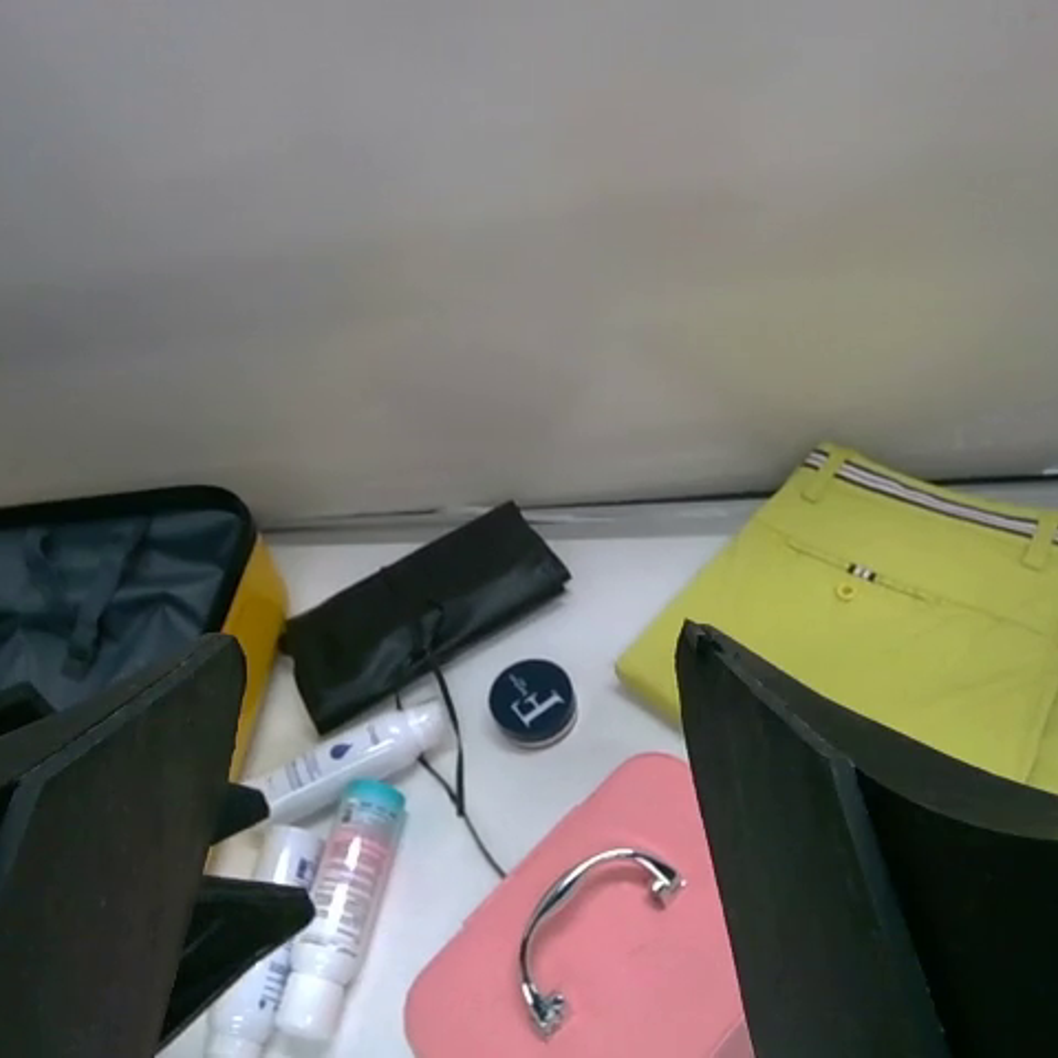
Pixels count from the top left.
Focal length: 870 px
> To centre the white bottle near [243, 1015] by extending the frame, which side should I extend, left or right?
left
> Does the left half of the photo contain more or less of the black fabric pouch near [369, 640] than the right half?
more
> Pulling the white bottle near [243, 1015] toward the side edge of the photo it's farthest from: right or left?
right
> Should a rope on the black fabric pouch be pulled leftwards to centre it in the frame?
no
